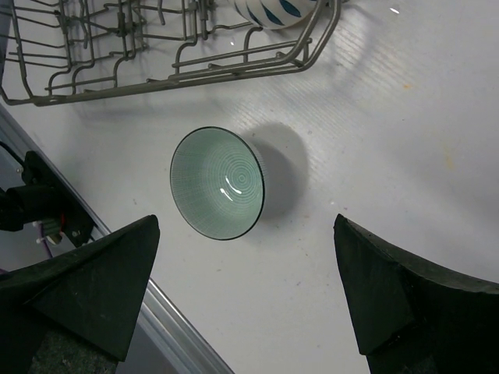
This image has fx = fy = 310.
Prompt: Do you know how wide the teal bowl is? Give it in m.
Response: about 0.101m

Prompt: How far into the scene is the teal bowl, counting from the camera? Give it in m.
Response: about 0.349m

